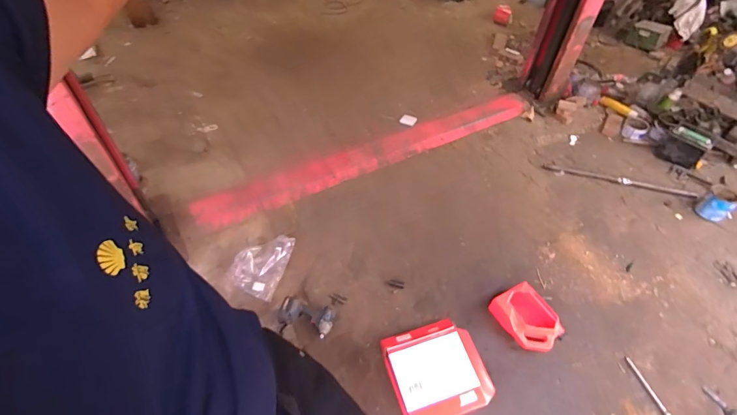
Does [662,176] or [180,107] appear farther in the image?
[180,107]

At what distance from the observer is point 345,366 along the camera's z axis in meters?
1.565

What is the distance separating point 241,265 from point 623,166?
223.9 centimetres

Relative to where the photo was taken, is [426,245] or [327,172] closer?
[426,245]

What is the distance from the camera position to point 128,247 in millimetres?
276

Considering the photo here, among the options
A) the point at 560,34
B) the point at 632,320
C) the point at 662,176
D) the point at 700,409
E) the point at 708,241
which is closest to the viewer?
the point at 700,409

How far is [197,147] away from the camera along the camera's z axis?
2418 mm

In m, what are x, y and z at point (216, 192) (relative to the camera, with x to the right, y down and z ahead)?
(-0.872, -0.084, 2.185)

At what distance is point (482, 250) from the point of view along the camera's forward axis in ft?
6.307

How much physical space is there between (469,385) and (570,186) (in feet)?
4.507

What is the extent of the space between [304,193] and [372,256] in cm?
54.6

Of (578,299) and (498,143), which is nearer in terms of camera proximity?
(578,299)

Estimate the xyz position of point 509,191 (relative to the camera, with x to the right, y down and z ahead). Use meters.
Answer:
(0.821, -0.093, 2.219)

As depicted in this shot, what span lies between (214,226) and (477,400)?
4.916 ft

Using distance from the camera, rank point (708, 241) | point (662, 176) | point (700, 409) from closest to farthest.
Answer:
point (700, 409) < point (708, 241) < point (662, 176)

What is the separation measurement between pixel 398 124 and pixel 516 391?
1.694 metres

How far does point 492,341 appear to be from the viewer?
62.54 inches

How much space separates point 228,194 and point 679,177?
2589 mm

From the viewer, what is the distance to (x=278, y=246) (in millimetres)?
1851

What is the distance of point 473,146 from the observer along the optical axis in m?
2.425

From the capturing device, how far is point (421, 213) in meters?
2.059

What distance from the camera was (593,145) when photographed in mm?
2409

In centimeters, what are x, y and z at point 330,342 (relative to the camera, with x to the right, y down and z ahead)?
(-16.3, 57.7, 161.9)
